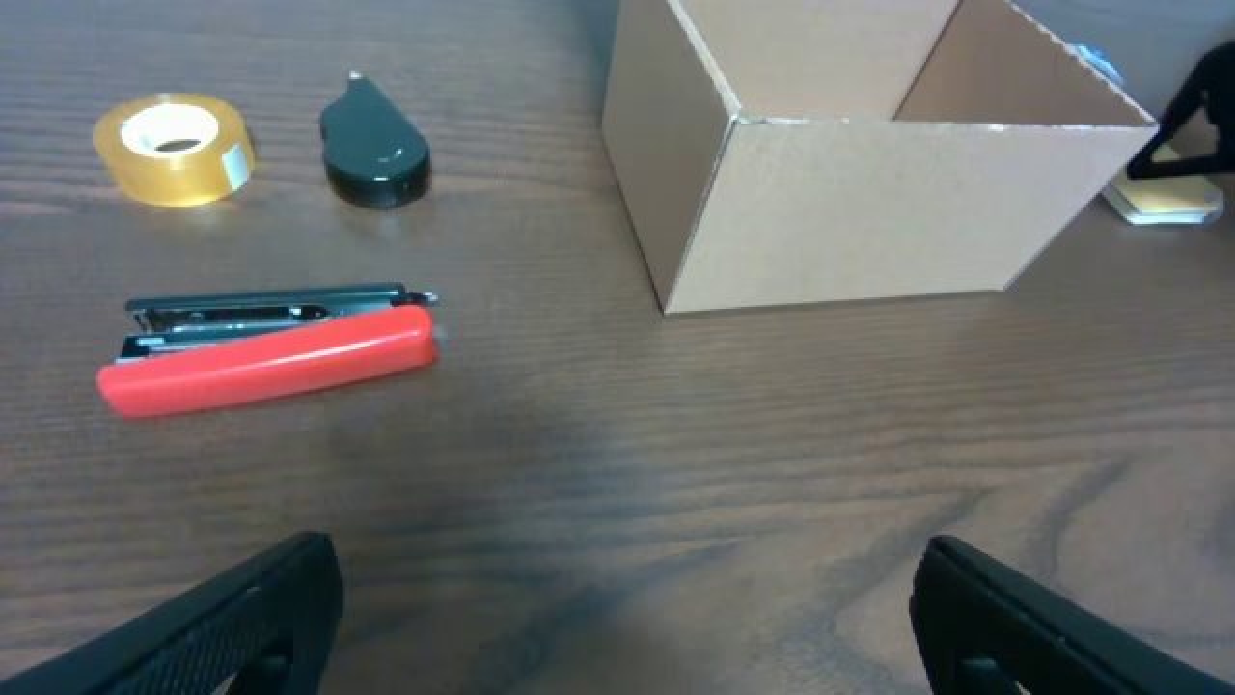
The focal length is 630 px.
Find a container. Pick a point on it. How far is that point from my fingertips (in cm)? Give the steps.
Where the fingertips would meet: at (616, 570), depth ≈ 9.5 cm
Container: at (871, 213), depth ≈ 24.6 cm
Forward = object depth - fingertip depth = 24.6 - 9.5 = 15.1 cm
Right of the fingertips ≈ 9.9 cm
Down from the fingertips ≈ -8.7 cm
Distance = sqrt(forward^2 + right^2 + down^2) = sqrt(15.1^2 + 9.9^2 + (-8.7)^2) = 20.0 cm
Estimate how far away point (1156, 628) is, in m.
0.229
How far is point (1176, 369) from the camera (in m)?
0.317
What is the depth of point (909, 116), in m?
0.370
